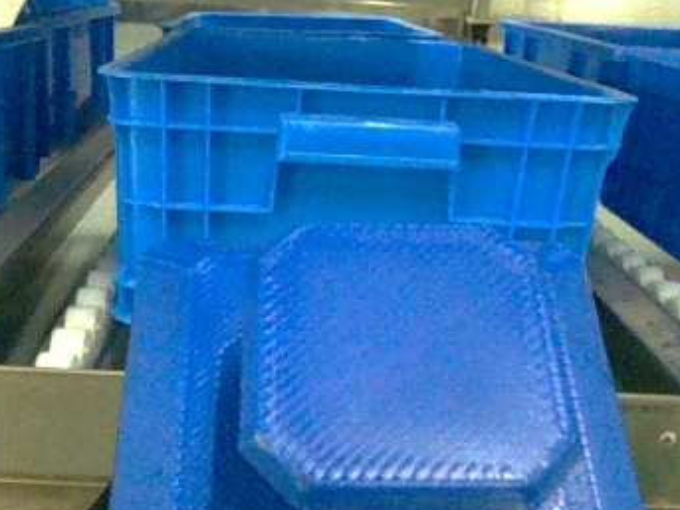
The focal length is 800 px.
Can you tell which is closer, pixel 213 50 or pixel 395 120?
pixel 395 120

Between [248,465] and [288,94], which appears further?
[288,94]

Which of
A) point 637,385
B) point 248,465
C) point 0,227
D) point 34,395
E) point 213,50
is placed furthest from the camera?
point 213,50

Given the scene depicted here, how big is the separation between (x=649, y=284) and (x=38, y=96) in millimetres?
635

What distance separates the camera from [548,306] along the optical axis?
0.228ft

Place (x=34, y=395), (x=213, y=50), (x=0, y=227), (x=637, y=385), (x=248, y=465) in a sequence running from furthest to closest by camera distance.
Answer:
(x=213, y=50) → (x=0, y=227) → (x=637, y=385) → (x=34, y=395) → (x=248, y=465)

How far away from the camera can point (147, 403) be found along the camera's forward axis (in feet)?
0.209

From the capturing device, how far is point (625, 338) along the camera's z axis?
1.769ft

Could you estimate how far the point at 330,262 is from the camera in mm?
69

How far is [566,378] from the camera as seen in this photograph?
6.6 cm

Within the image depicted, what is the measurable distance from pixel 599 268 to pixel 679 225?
13.9 centimetres

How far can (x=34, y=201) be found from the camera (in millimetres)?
703

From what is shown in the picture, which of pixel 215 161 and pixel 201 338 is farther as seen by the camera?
pixel 215 161

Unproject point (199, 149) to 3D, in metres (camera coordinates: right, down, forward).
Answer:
(-0.083, -0.061, 0.468)

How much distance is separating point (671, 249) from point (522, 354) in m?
0.725

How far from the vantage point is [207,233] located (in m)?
0.482

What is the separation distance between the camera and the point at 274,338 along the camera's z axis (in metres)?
0.062

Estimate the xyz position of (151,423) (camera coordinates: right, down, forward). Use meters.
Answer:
(-0.015, 0.014, 0.063)

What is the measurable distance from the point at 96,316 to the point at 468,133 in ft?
0.897

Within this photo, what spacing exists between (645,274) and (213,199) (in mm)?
419

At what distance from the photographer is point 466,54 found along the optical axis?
850mm

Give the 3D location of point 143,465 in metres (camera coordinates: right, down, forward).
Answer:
(-0.016, 0.017, 0.062)
